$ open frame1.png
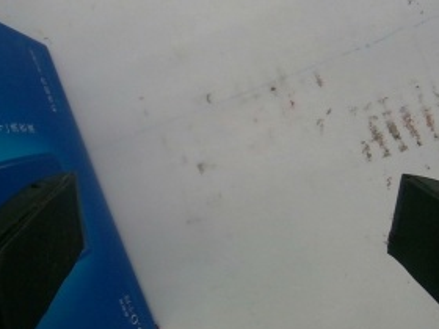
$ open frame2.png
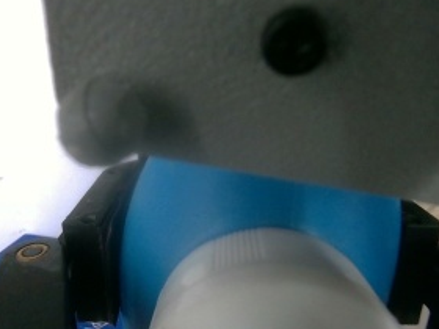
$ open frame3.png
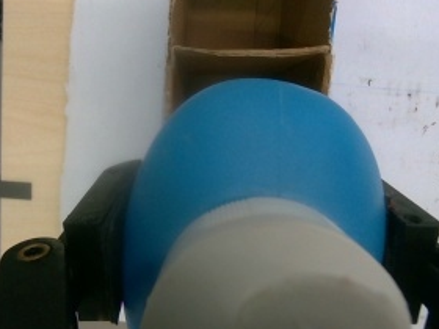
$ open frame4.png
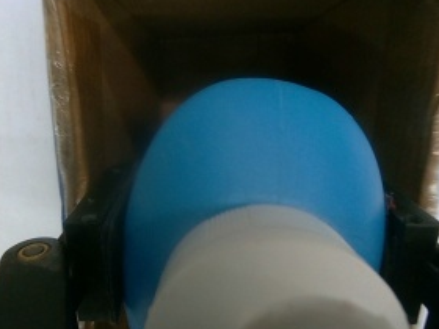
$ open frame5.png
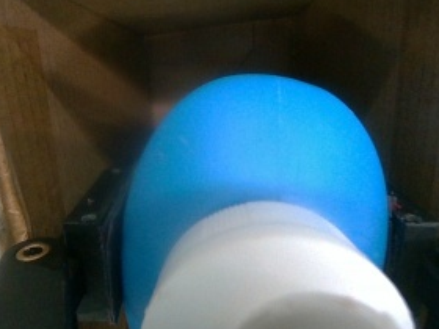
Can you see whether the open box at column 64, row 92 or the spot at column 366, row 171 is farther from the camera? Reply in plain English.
The open box at column 64, row 92, it's more distant.
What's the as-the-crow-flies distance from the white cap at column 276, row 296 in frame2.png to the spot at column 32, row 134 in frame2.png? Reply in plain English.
Best guess: 33.9 cm.
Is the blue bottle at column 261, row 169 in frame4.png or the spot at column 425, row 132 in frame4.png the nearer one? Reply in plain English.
The blue bottle at column 261, row 169 in frame4.png, by the look of it.
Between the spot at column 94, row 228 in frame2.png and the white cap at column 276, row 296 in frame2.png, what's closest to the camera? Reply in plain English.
The white cap at column 276, row 296 in frame2.png is nearer the lens.
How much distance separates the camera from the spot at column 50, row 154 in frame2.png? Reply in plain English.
It's 33.0 cm away.
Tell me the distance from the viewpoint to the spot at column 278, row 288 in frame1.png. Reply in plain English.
I'd estimate 25.9 cm.
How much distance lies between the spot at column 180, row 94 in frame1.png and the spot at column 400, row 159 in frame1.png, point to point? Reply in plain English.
They're about 16.2 cm apart.
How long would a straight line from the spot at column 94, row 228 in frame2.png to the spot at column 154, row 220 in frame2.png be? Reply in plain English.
I'd say 1.3 cm.
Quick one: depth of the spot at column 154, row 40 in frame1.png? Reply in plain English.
I'd estimate 24.9 cm.
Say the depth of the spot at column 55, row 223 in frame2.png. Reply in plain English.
34.9 cm.
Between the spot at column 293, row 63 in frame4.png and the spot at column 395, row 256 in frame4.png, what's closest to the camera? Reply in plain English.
The spot at column 395, row 256 in frame4.png is in front.
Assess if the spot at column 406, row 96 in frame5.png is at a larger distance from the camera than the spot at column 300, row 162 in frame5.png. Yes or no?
yes
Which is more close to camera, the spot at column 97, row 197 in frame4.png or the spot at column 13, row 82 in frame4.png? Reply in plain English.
Should be the spot at column 97, row 197 in frame4.png.
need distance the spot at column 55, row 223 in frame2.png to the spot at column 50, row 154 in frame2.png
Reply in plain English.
I get 7.5 cm.
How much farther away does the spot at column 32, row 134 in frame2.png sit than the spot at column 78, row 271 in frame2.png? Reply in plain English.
Around 25.0 cm deeper.
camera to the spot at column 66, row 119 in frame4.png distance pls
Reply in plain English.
It's about 8.4 cm away.
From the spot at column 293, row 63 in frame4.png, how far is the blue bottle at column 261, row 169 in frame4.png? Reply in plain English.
Roughly 18.1 cm.
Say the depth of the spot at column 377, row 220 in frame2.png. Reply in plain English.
Close to 7.4 cm.
